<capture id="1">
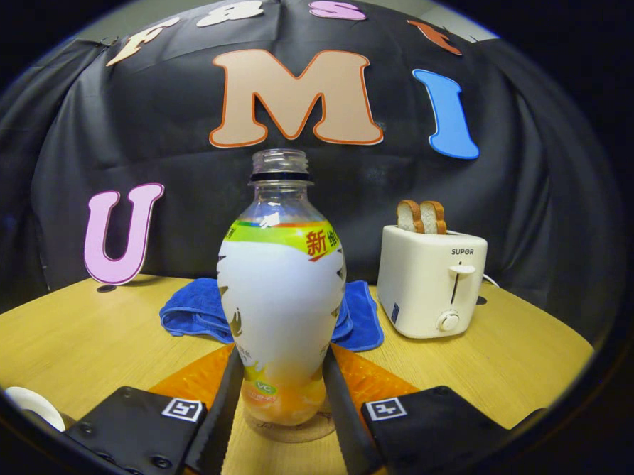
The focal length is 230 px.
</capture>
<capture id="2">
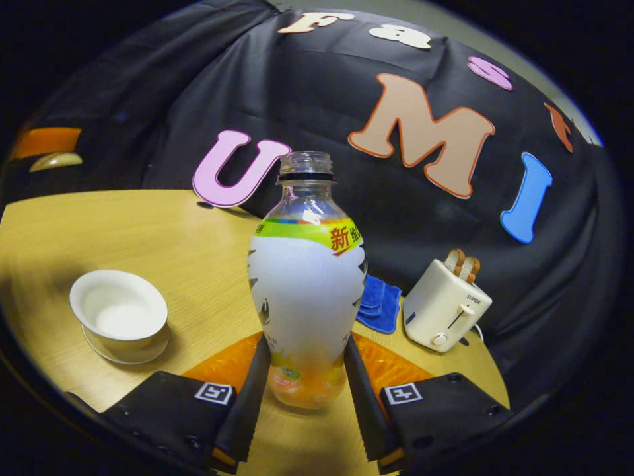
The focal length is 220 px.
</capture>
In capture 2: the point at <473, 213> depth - 44.7 cm.
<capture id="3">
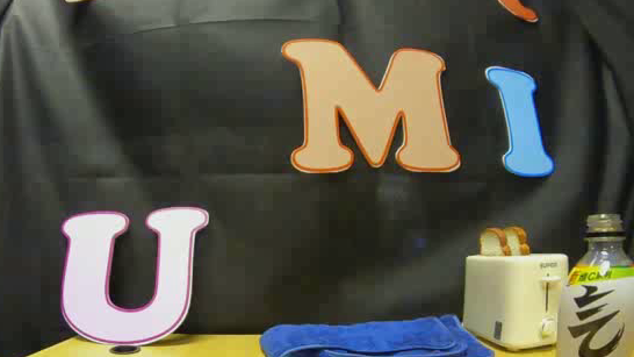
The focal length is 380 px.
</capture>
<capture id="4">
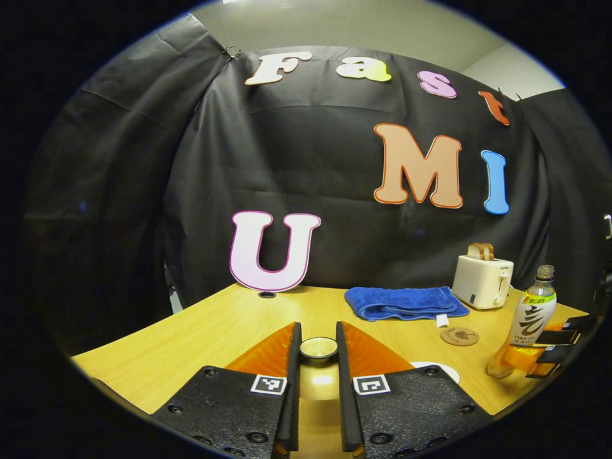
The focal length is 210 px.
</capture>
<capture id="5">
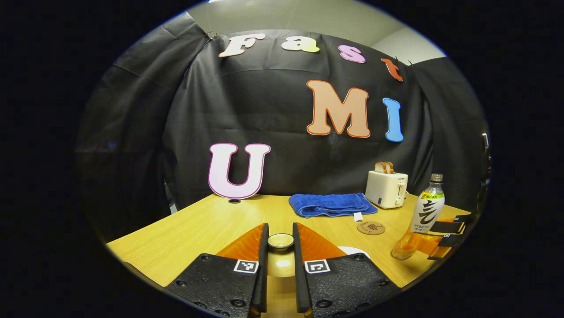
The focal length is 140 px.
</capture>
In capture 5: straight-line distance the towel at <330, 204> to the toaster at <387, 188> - 23.5 cm.
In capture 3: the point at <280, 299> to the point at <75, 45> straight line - 79.2 cm.
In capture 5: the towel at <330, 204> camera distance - 46.5 cm.
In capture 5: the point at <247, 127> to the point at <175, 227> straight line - 54.5 cm.
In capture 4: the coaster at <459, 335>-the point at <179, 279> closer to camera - The coaster at <459, 335>.
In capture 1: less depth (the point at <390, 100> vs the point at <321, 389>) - The point at <321, 389>.
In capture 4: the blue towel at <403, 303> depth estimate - 44.1 cm.
